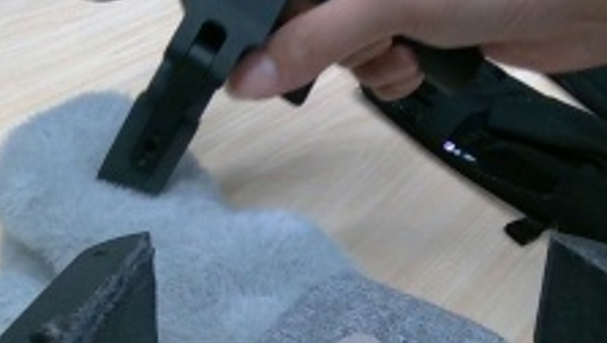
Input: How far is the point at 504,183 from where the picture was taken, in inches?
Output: About 11.9in from the camera.
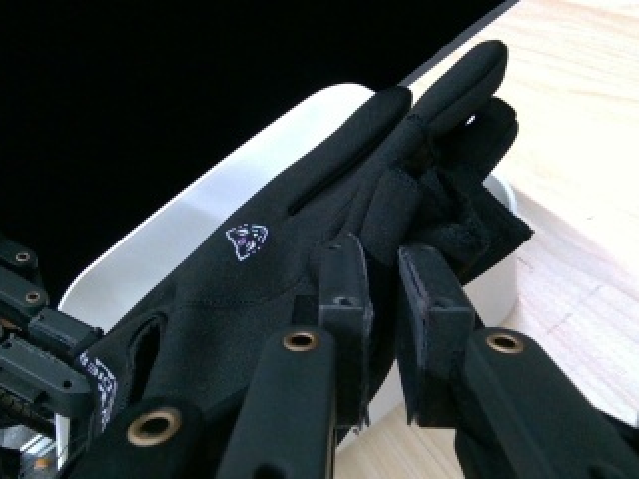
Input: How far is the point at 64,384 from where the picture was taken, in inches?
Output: About 6.3in from the camera.
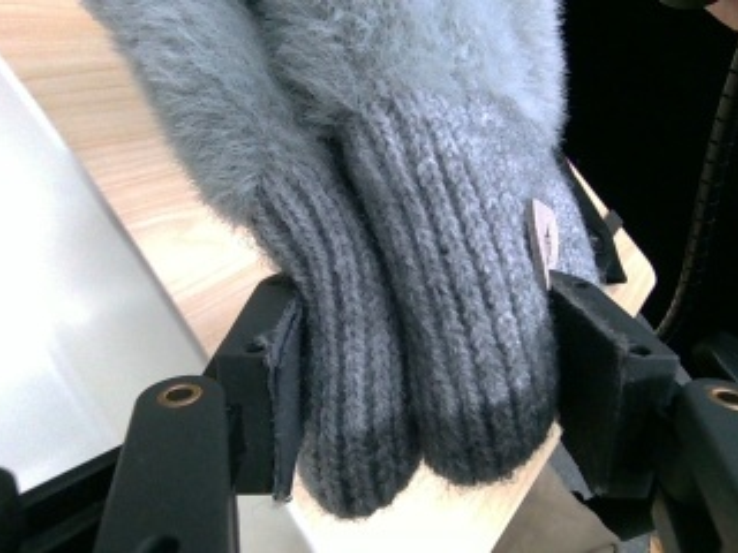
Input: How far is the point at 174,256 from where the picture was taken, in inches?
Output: About 10.7in from the camera.
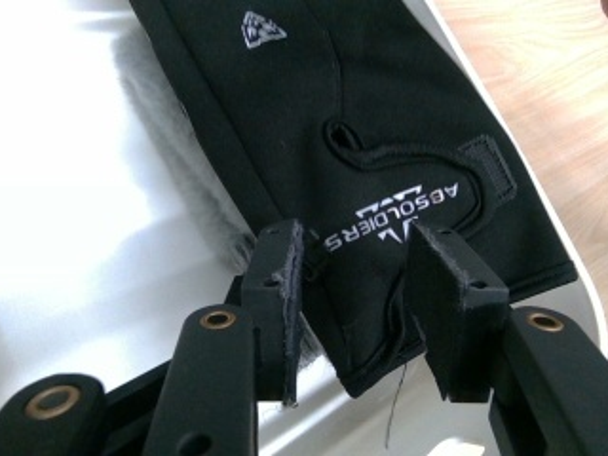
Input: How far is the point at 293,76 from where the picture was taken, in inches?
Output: About 5.3in from the camera.
